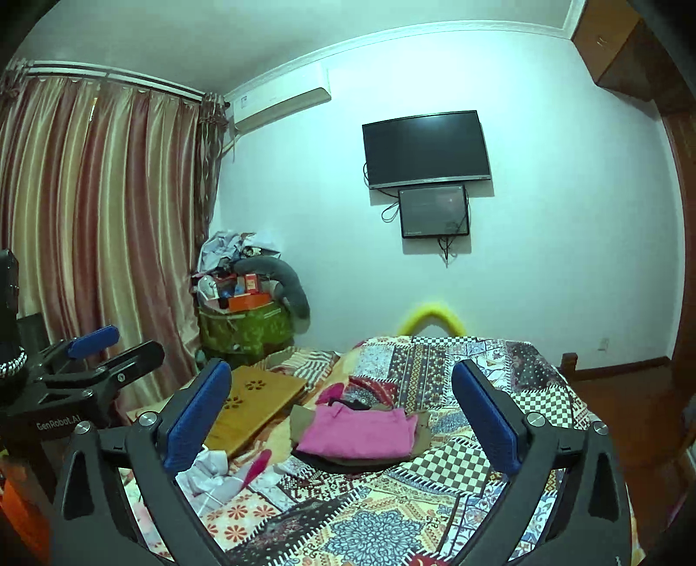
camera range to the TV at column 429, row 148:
1.4 metres.
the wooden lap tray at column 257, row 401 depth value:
0.8 metres.
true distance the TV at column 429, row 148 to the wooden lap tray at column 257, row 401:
1.5 metres.
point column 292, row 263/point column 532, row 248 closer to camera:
Point column 532, row 248.
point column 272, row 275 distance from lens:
1.8 metres.
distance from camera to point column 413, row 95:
1.4 metres.
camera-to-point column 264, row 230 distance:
2.0 metres.
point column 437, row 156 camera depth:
1.3 metres.
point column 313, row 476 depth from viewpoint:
0.5 metres.
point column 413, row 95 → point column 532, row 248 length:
1.2 metres.
